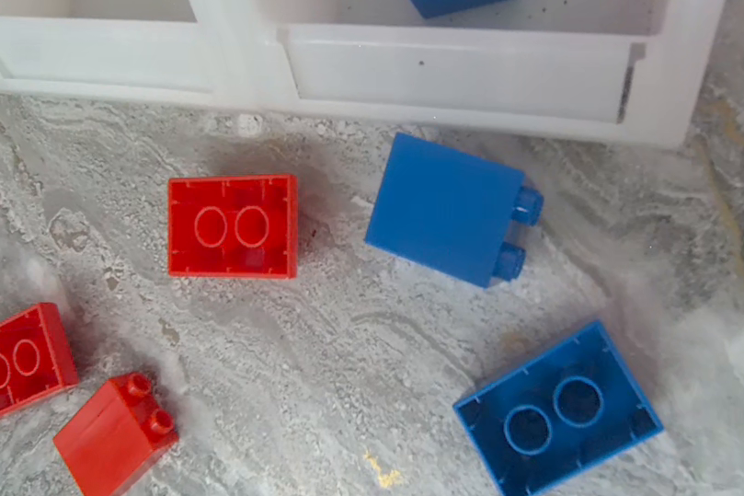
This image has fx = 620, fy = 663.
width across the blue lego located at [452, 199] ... 38 millimetres.
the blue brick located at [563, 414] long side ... 47 millimetres.
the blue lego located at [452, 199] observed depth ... 173 millimetres.
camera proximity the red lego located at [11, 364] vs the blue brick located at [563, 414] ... The blue brick.
